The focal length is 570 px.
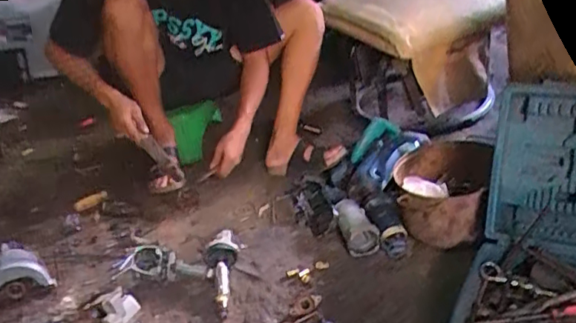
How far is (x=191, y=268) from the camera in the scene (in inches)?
43.51

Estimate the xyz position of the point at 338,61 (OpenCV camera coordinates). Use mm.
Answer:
(114, -230, 1294)

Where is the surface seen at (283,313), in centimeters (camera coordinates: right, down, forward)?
(-0.7, 27.6, 102.7)

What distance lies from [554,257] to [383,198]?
1.118 feet

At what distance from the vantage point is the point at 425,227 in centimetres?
104.6

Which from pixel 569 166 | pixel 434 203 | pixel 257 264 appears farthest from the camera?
pixel 257 264

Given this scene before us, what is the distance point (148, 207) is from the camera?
137.6 cm

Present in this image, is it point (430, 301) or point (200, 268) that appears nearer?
point (430, 301)

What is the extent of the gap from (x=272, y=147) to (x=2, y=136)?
2.390 ft

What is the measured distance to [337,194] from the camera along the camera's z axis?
121.1cm

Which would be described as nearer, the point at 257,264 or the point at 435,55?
the point at 257,264

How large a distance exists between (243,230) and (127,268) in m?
0.28

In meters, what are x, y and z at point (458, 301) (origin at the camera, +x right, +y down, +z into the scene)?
(0.276, 0.228, 0.918)

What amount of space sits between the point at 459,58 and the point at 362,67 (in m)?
0.25

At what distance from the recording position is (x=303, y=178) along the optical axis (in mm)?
1298

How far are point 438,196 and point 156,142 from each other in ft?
1.92

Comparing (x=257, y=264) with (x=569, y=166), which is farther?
(x=257, y=264)

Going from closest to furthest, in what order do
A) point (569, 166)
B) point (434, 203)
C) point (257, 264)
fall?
point (569, 166)
point (434, 203)
point (257, 264)

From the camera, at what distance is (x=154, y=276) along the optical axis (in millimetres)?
1109

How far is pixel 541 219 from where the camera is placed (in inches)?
36.95

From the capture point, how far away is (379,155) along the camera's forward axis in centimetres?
118.9

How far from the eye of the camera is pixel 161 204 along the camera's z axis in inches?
53.67

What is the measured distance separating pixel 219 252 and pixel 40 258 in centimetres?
36.2
